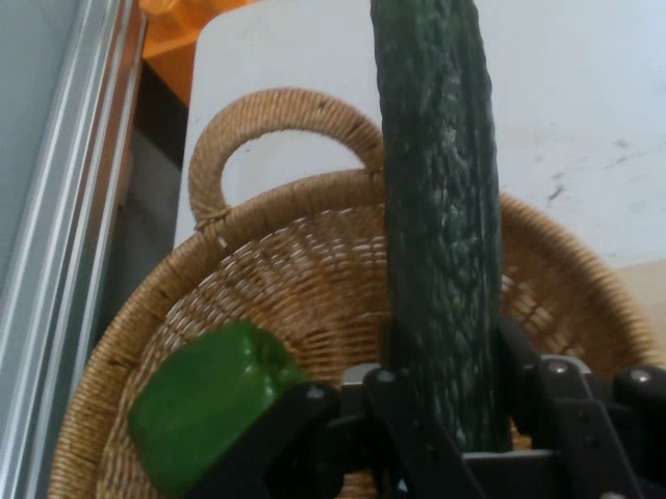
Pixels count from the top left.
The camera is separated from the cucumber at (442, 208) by 6.2 inches.
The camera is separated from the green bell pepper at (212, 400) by 10.9 inches.
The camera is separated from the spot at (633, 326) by 8.5 inches.
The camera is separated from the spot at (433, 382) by 6.1 inches.
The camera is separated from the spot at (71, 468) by 10.9 inches.
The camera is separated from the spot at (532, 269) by 10.2 inches.
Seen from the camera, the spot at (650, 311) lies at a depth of 11.8 inches.
